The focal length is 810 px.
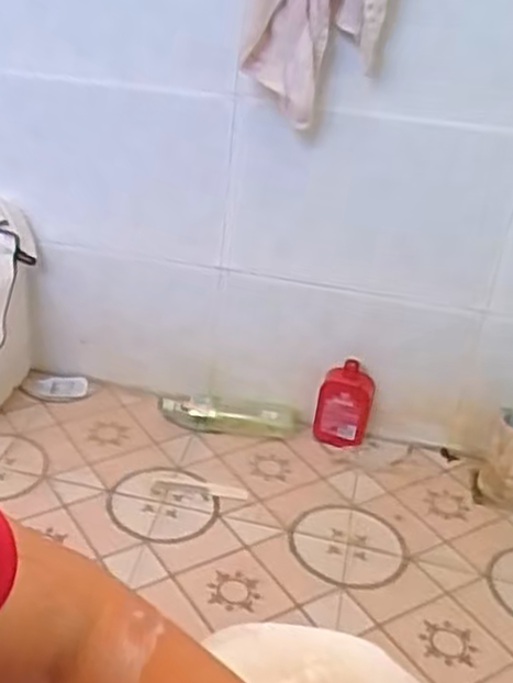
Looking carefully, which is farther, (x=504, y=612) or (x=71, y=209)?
(x=71, y=209)

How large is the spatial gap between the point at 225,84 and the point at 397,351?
52.6cm

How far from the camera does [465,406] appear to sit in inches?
55.70

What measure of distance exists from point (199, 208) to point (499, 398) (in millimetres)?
588

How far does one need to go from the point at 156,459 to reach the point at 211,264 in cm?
34.8

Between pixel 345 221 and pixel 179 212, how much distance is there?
272 mm

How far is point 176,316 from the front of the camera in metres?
1.465

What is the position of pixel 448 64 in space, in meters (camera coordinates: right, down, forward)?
(0.261, -0.382, 1.171)

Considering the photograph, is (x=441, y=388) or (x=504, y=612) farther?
(x=441, y=388)

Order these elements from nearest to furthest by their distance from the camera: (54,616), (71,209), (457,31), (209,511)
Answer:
(54,616) → (457,31) → (209,511) → (71,209)

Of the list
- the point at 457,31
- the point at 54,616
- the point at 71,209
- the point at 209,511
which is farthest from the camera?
the point at 71,209

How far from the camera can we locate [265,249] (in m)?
1.366

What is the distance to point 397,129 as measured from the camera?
122.9 centimetres

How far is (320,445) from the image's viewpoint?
1.440 m

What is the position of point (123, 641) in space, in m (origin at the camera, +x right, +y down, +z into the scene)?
(-0.059, 0.133, 0.350)

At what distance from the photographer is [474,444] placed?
4.699ft

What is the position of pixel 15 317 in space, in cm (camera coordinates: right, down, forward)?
(-44.6, -4.3, 147.0)

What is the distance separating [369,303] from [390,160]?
0.243 meters

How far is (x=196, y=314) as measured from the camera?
4.782 feet

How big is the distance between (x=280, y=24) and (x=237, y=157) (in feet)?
0.747

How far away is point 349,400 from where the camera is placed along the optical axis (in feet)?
4.629

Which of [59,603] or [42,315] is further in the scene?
[42,315]

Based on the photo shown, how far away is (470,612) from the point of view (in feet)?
3.807
